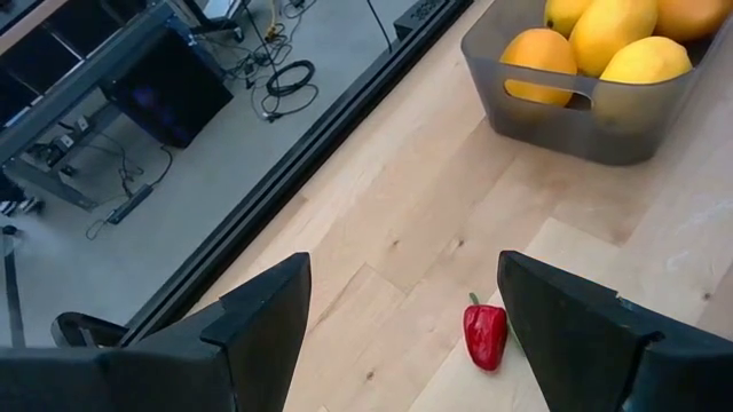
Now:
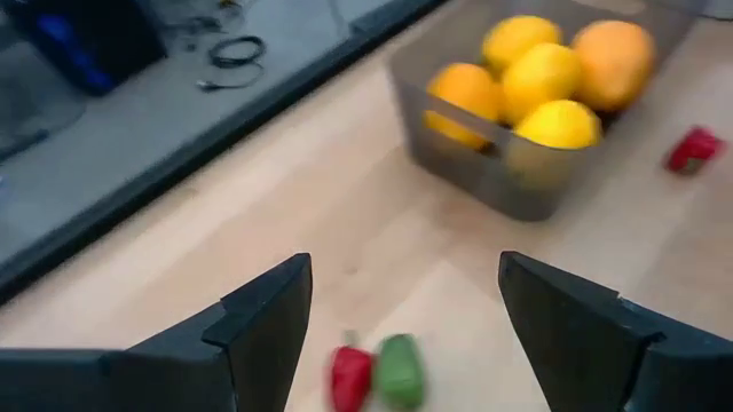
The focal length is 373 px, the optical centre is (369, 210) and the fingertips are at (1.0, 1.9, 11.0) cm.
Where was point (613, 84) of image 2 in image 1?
[697, 7]
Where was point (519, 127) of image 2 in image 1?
[602, 73]
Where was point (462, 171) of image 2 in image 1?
[549, 132]
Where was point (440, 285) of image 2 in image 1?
[551, 240]
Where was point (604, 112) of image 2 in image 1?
[692, 41]
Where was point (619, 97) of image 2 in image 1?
[706, 20]
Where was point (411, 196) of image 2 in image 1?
[503, 166]
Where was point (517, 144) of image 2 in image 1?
[603, 90]
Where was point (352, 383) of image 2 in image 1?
[489, 337]
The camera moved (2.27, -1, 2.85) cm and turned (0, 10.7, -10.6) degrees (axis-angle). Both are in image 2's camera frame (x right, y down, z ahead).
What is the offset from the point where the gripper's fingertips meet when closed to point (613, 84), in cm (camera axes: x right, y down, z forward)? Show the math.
In image 1: (697, 7)
Lens distortion: small
Corrected for the turn = (697, 7) rotated by (0, -10.7, 10.6) degrees = (616, 84)
Parallax in x = 616 - 613 = 3 px, too small to triangulate
Estimated depth ≈ 26.0 cm
Right of the camera ≈ 17.2 cm
Down from the camera ≈ -8.9 cm
From the fingertips = (right, down, depth) - fingertips = (17.2, -8.9, 26.0) - (1.0, 1.9, 11.0) = (16.2, -10.8, 15.0) cm
Between the fingers? no
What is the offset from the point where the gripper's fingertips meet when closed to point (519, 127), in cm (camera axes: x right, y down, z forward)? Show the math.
In image 1: (602, 73)
Lens distortion: small, but the parallax is too slight for a reliable depth
Estimated depth ≈ 24.9 cm
Right of the camera = (x - centre x) * depth / focal length = (519 - 369) * 24.9 / 373 = 10.0 cm
Down from the camera = (y - centre y) * depth / focal length = (127 - 210) * 24.9 / 373 = -5.5 cm
From the fingertips = (right, down, depth) - fingertips = (10.0, -5.5, 24.9) - (1.0, 1.9, 11.0) = (9.0, -7.4, 13.9) cm
Between the fingers? no
